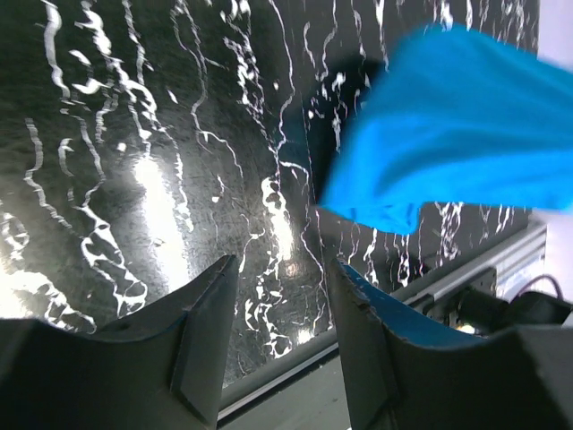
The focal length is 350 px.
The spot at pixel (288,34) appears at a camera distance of 13.4 in.
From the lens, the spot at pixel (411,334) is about 2.7 in away.
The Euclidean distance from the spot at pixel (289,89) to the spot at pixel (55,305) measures 11.1 in.
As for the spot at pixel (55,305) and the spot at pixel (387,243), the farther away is the spot at pixel (387,243).
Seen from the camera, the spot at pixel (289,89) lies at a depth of 13.8 in.
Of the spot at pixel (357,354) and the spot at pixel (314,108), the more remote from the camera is the spot at pixel (314,108).
